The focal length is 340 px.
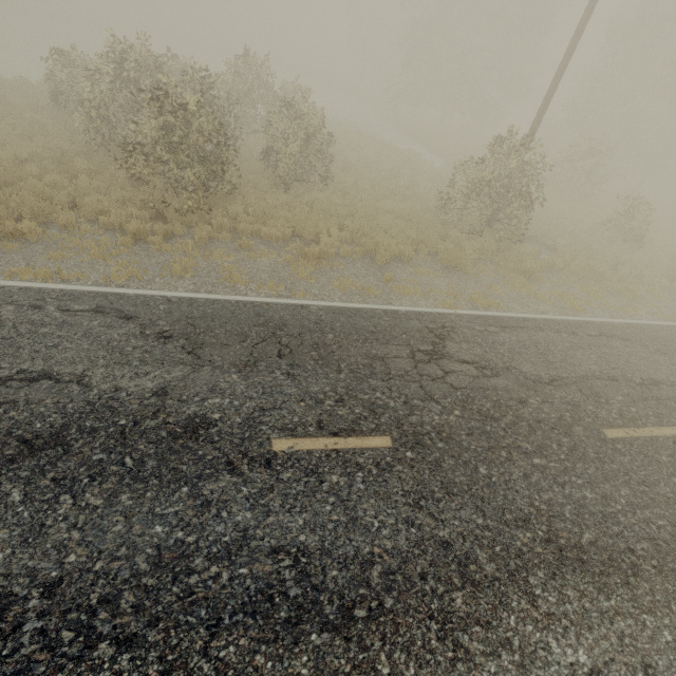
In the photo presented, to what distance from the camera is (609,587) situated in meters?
4.16

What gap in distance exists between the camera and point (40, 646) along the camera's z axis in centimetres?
294

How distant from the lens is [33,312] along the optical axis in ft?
19.2

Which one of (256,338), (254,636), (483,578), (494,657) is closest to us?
(254,636)

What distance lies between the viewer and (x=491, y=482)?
16.1 feet

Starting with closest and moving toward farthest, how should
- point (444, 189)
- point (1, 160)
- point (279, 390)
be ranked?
point (279, 390) → point (1, 160) → point (444, 189)

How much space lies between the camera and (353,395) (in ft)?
18.6

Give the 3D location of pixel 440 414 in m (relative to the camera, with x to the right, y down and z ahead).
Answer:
(1.73, 1.29, 5.69)

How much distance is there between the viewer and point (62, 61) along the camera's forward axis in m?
14.3

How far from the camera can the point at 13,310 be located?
229 inches

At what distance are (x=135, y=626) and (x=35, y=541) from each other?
55.0 inches

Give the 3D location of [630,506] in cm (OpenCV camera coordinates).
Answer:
(434, 251, 503)

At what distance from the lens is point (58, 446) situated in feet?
13.7

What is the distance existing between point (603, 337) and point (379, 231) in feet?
23.5

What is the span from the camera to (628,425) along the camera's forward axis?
249 inches

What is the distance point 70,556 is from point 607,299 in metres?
13.9

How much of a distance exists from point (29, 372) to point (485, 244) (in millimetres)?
12406

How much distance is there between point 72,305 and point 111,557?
15.3ft

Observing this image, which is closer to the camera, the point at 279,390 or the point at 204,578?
the point at 204,578

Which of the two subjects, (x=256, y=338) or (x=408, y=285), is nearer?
(x=256, y=338)

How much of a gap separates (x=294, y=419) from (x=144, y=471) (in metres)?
2.00

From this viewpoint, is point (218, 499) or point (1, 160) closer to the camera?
point (218, 499)

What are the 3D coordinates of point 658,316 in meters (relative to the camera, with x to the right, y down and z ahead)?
(10.08, -0.68, 10.63)
